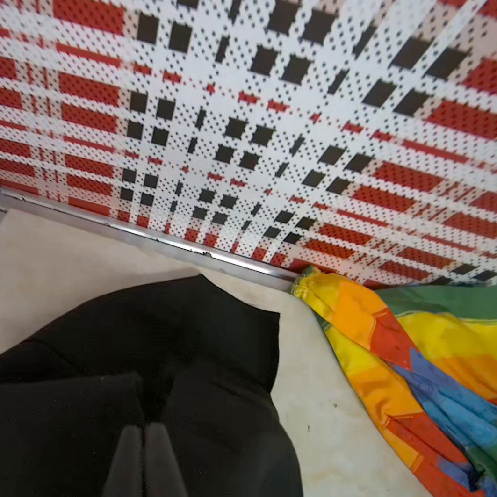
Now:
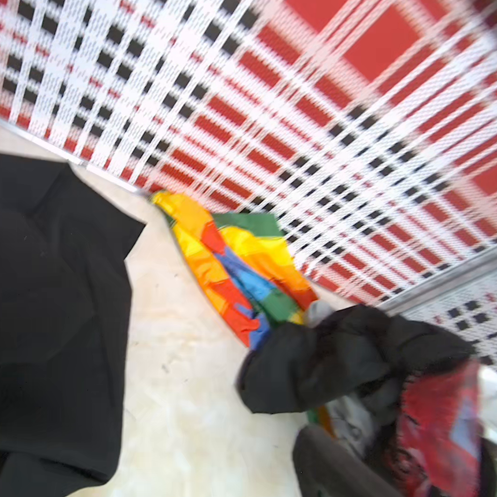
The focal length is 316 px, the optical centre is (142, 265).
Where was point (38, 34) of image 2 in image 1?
[149, 147]
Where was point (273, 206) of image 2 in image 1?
[494, 274]
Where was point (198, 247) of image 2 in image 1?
[368, 362]
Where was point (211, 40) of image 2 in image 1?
[375, 106]
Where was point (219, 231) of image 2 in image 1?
[398, 323]
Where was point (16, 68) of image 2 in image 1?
[131, 179]
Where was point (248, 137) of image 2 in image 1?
[446, 201]
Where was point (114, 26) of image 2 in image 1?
[235, 119]
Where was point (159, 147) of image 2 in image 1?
[301, 224]
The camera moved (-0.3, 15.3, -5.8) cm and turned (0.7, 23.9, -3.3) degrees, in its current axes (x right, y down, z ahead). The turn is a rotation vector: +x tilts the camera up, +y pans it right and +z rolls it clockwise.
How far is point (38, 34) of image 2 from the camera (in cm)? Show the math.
Match in image 1: (149, 147)
Lens distortion: small, but non-square pixels can throw off triangulation
Estimated depth ≈ 42.2 cm
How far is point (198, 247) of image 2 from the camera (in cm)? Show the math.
Match in image 1: (368, 362)
Lens distortion: small, but non-square pixels can throw off triangulation
Estimated depth ≈ 51.2 cm
